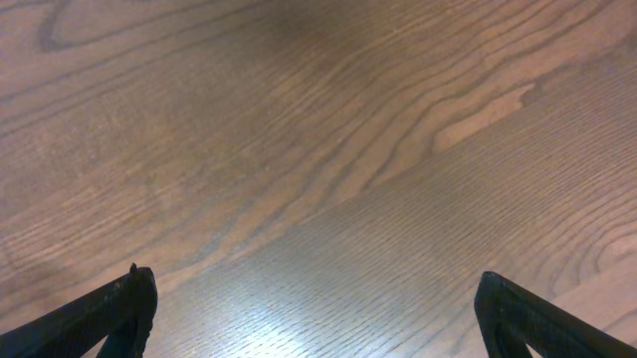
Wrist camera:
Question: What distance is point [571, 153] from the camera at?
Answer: About 0.317 m.

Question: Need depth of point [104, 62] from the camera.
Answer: The camera is 0.298 m from point [104, 62].

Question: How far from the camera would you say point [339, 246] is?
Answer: That's 0.303 m.

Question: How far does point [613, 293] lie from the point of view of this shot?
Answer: It's roughly 0.314 m from the lens.

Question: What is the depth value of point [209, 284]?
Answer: I'd say 0.297 m.

